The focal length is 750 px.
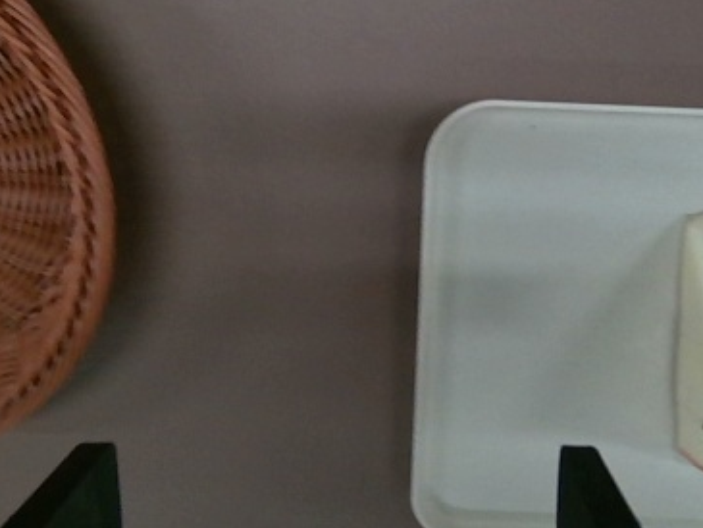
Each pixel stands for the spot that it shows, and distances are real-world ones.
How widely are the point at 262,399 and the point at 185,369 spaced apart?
0.048 metres

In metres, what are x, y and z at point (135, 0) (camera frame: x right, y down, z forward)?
(-0.108, -0.132, 0.373)

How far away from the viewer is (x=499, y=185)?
0.385m

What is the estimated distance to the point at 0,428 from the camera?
0.399m

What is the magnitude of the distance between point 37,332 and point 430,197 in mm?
218

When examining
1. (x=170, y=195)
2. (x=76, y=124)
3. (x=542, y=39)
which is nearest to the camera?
(x=76, y=124)

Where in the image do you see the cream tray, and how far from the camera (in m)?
(551, 282), 0.400 m

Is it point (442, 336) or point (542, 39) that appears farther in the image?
point (442, 336)

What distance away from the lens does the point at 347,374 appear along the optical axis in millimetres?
434

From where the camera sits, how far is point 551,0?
35.2cm

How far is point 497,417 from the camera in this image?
43.1 centimetres

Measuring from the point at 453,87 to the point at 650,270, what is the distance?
144 millimetres

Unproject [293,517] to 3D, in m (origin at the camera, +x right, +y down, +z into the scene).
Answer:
(-0.034, 0.155, 0.472)

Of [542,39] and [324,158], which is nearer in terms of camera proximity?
[542,39]

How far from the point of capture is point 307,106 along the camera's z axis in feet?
1.256

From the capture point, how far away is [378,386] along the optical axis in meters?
0.435

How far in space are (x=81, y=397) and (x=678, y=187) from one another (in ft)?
1.176

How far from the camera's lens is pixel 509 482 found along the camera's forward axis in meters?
0.445
